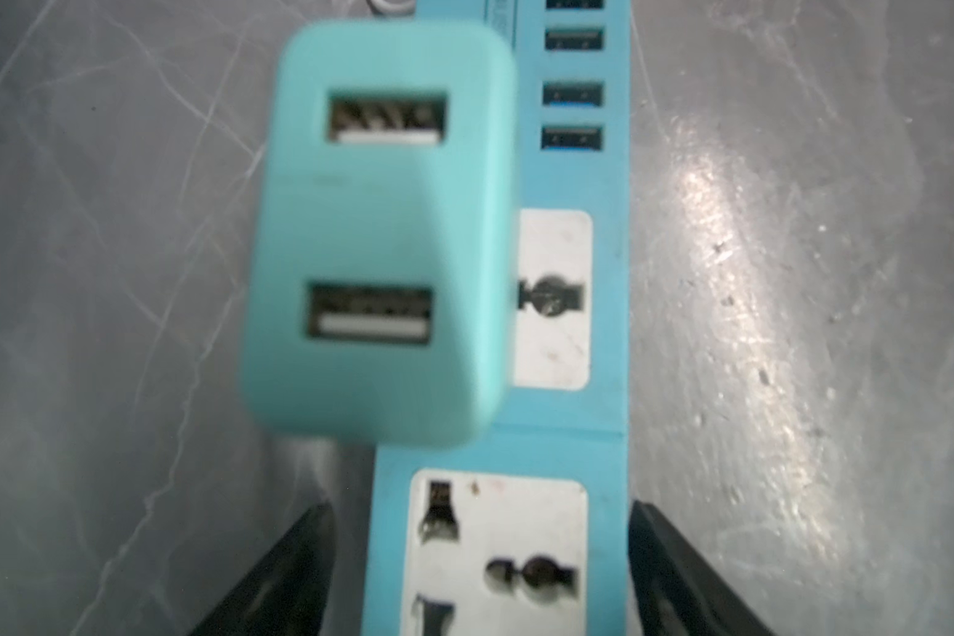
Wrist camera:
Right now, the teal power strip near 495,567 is 22mm from the gripper tips.
